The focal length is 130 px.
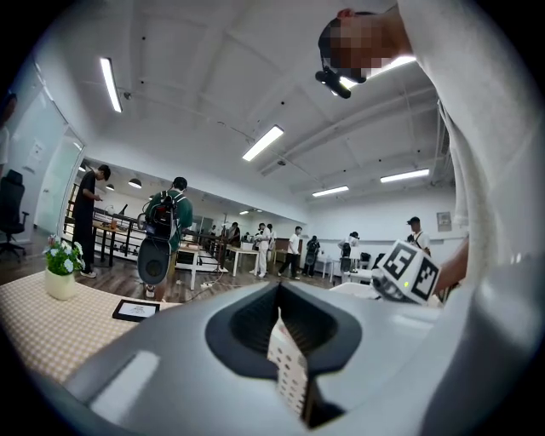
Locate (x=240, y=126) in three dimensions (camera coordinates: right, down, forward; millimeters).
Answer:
(-793, -2130, 2605)

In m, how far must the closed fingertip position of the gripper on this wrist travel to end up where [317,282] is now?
3.87

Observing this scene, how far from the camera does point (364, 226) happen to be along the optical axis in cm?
379.1

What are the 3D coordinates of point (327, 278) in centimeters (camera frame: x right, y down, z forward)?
(175.2, 202.8, 382.4)

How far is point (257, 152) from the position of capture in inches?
91.68

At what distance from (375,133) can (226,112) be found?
3183 mm

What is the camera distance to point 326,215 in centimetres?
482.6

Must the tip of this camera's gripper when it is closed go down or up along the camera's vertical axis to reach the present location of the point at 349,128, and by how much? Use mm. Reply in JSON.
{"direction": "up", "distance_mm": 1779}

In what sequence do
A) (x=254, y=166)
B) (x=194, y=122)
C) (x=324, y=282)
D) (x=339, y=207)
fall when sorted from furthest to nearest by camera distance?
(x=339, y=207)
(x=254, y=166)
(x=324, y=282)
(x=194, y=122)

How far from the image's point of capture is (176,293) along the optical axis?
1.53m

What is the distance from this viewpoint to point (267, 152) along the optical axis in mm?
3301

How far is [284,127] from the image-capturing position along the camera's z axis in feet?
8.19

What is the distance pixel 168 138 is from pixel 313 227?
5.64 m

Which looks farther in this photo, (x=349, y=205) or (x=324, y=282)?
(x=349, y=205)

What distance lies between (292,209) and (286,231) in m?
0.96

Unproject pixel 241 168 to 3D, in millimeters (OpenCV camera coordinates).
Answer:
(-999, -1481, 3699)

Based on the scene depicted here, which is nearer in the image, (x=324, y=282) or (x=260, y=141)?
(x=260, y=141)

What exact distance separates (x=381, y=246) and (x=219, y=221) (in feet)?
19.66

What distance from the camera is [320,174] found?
3773 mm

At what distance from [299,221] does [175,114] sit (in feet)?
17.14

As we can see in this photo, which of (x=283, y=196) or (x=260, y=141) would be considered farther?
(x=283, y=196)

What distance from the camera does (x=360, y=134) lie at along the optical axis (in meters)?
2.09

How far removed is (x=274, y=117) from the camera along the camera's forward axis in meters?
2.28

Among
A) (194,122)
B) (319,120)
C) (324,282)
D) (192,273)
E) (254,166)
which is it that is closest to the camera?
(192,273)

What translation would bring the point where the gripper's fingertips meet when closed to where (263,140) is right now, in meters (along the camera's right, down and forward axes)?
(-0.193, -1.381, 1.910)

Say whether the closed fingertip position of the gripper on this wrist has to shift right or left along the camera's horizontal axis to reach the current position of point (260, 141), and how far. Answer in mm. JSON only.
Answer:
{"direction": "left", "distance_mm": 258}

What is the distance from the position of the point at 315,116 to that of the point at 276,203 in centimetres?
288.1
